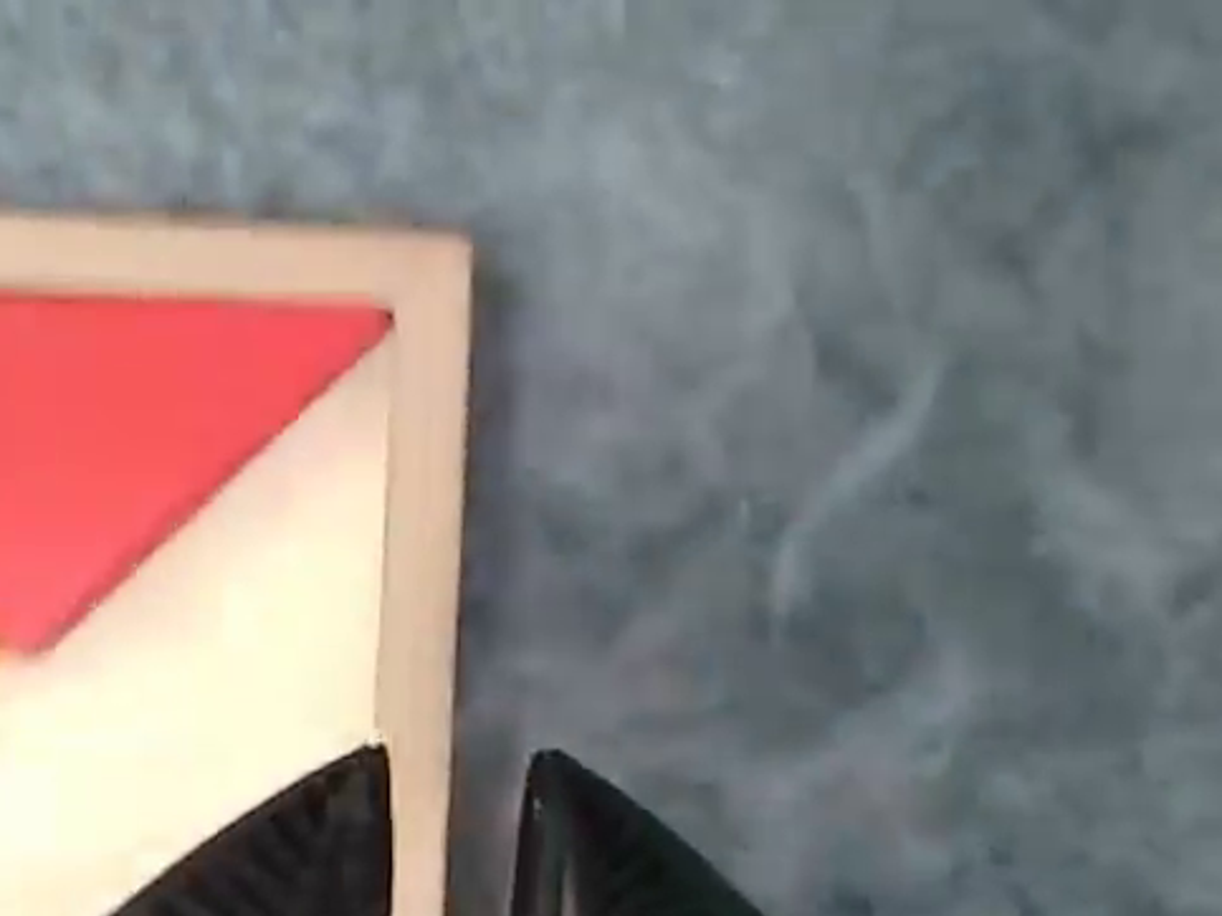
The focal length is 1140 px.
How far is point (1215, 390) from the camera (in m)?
0.17
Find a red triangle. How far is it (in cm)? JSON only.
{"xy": [31, 441], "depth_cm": 15.3}
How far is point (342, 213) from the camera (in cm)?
16.1
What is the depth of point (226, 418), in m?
0.15
